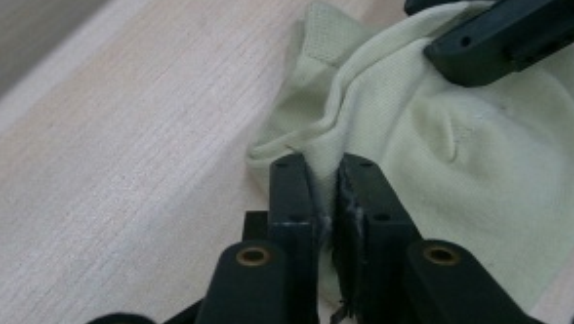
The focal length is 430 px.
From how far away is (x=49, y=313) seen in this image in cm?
10.8

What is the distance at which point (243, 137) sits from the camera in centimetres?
12.8

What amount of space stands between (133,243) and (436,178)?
81mm

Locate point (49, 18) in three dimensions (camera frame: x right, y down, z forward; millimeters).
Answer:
(-73, -44, 130)

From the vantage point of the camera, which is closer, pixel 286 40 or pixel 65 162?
pixel 65 162

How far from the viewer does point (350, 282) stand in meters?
0.081

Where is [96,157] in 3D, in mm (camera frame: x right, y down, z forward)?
(-54, -1, 120)

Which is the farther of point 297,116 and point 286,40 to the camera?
point 286,40

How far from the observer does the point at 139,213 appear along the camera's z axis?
118 mm

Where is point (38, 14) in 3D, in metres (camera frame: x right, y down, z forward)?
(-0.077, -0.045, 0.129)

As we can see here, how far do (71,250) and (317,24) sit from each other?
0.292 feet

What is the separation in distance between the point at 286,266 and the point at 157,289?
0.061 m

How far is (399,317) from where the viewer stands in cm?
7.3

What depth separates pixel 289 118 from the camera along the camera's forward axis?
117 mm

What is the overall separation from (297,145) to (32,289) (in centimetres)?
7.8

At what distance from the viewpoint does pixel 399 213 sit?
75mm

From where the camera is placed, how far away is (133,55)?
130mm

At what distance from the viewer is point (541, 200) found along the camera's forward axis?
0.101m

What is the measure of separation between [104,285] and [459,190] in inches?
3.69

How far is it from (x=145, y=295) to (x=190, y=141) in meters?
0.045
